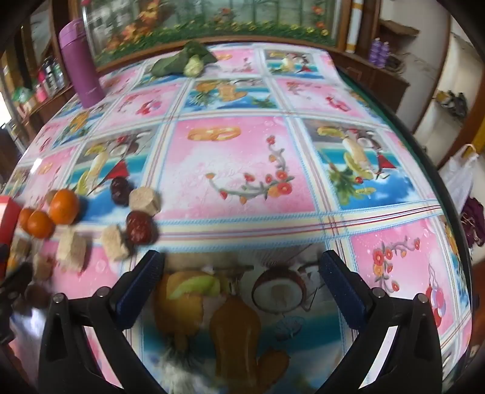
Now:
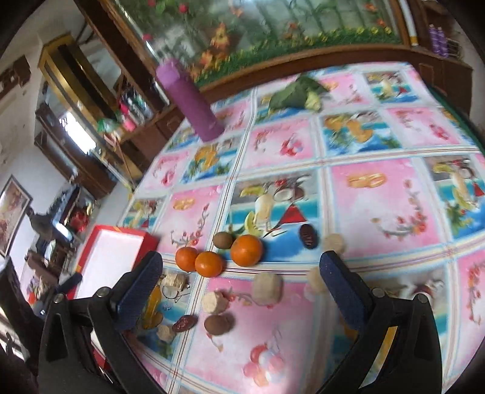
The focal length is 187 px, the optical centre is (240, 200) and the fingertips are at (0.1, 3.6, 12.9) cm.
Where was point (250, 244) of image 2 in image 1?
[64, 200]
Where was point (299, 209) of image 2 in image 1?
[126, 164]
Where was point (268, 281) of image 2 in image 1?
[68, 241]
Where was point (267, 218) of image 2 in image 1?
[97, 175]
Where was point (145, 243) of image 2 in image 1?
[8, 211]
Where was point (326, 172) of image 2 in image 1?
[170, 127]
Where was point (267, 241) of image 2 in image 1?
[89, 199]
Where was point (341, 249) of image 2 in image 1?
[150, 206]
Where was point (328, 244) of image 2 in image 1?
[135, 199]
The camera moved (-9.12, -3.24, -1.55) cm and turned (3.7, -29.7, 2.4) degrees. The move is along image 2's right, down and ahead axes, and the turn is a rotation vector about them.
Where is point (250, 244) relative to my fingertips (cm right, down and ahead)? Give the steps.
In image 1: (64, 200)
Lens distortion: too large to triangulate
Depth ≈ 18.9 cm
Right of the camera ≈ 1.0 cm
Down from the camera ≈ 4.6 cm
From the fingertips = (right, down, depth) − fingertips = (1.0, 4.6, 18.9) − (0.1, 3.6, 12.9) = (0.9, 1.0, 6.0) cm
If I closed now, would that point be between the fingertips? no
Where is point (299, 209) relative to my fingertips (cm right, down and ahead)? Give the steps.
In image 1: (126, 164)
Lens distortion: too large to triangulate
Depth ≈ 21.6 cm
Right of the camera ≈ 7.1 cm
Down from the camera ≈ 1.1 cm
From the fingertips = (right, down, depth) − fingertips = (7.1, 1.1, 21.6) − (0.1, 3.6, 12.9) = (7.0, -2.5, 8.7) cm
If I closed now, would that point be between the fingertips? no
